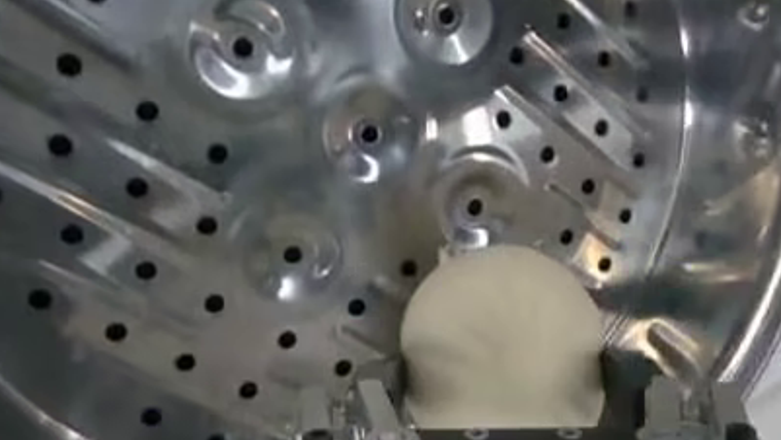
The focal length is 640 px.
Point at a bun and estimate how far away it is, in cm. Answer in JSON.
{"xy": [499, 335], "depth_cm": 22.5}
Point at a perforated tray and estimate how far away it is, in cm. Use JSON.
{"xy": [240, 145], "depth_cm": 21.6}
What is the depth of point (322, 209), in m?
0.231
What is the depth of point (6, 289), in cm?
19.9
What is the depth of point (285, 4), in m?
0.212
